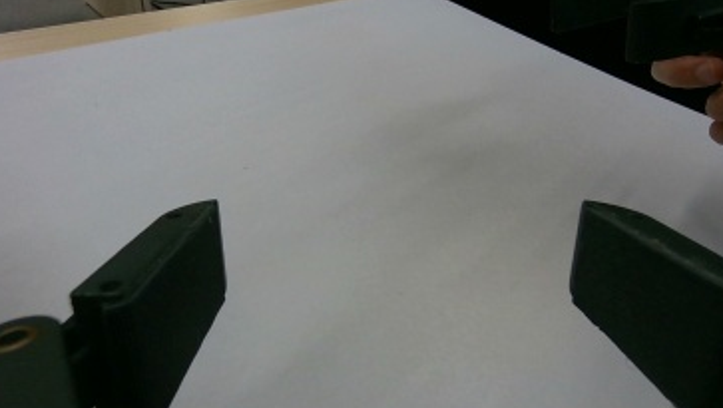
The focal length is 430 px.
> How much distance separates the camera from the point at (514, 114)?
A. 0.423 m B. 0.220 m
A. 0.423 m
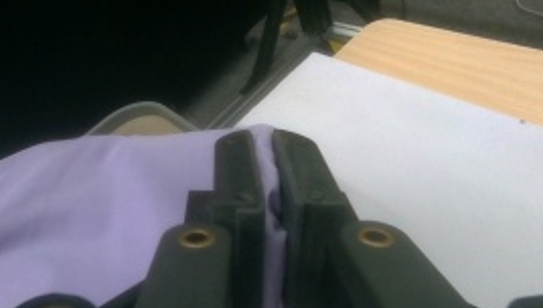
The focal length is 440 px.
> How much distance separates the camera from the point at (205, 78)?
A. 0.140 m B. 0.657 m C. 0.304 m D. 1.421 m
D. 1.421 m
